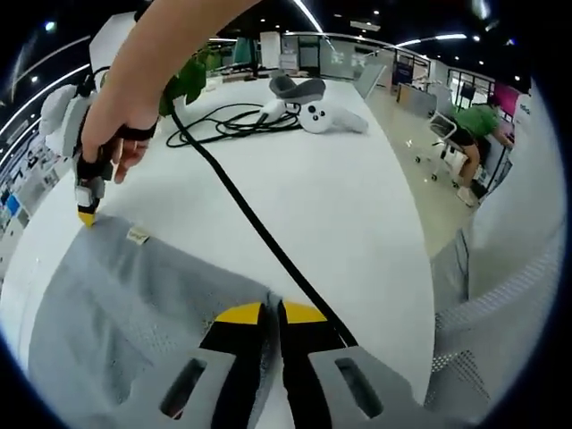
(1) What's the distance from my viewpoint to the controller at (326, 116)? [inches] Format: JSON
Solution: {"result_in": 12}
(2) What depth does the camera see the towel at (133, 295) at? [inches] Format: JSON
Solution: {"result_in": 5}
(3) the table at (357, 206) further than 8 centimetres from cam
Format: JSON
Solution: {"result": true}
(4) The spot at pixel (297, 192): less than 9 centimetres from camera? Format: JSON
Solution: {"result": false}
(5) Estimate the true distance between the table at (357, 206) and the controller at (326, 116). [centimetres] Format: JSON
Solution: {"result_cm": 20}
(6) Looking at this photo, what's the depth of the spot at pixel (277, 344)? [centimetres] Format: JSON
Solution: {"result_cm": 10}
